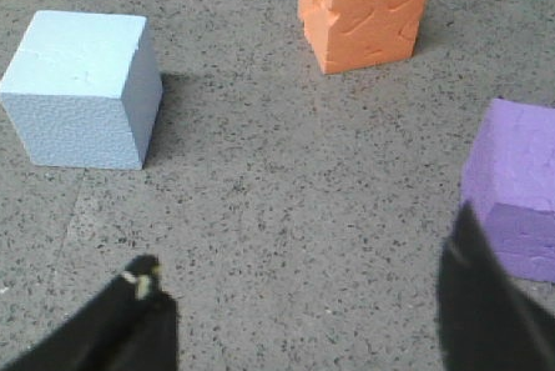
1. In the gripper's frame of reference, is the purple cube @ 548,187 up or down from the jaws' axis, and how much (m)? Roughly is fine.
0.04 meters down
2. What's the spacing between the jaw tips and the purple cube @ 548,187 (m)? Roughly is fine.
~0.18 meters
